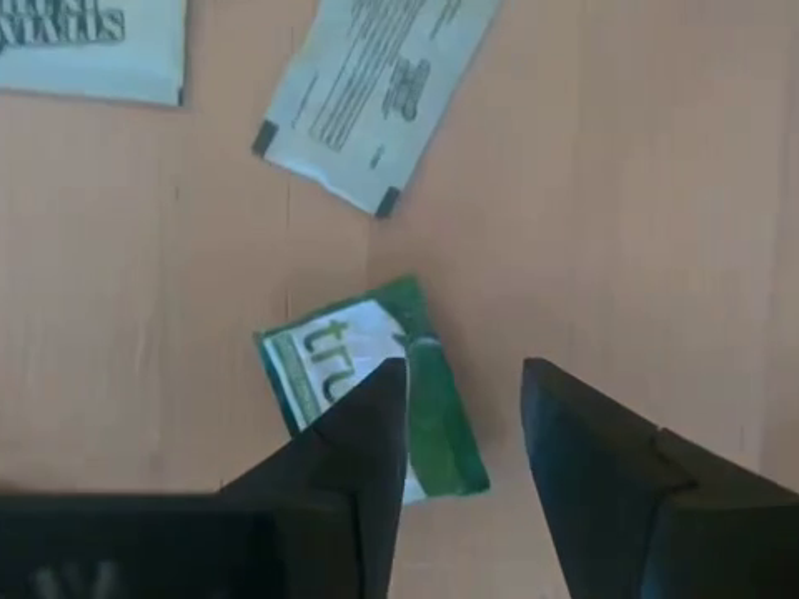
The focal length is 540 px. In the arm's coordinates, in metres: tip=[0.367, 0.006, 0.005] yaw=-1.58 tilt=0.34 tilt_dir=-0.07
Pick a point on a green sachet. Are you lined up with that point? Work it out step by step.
Green sachet: at (441, 408)
Going straight down, the gripper lands at: (447, 379)
Gap right in the image ≈ -0.002 m
Gap up in the image ≈ -0.007 m
Image right, in the arm's axes = (cos(yaw), sin(yaw)) = (cos(-1.58), sin(-1.58)) = (-0.009, -1.000)
Image up, in the arm's axes = (-sin(yaw), cos(yaw)) = (1.000, -0.009)
Move = gap right × image right + gap up × image up = -0.002 × (-0.009, -1.000) + (-0.007) × (1.000, -0.009) = (-0.007, 0.002) m
Goal = tip + move = (0.367, 0.006) + (-0.007, 0.002) = (0.360, 0.008) m
Distance to move = √((-0.007)² + 0.002²) = 0.007 m
Lined up (within 0.02 m)? 0.007 < 0.02, so yes
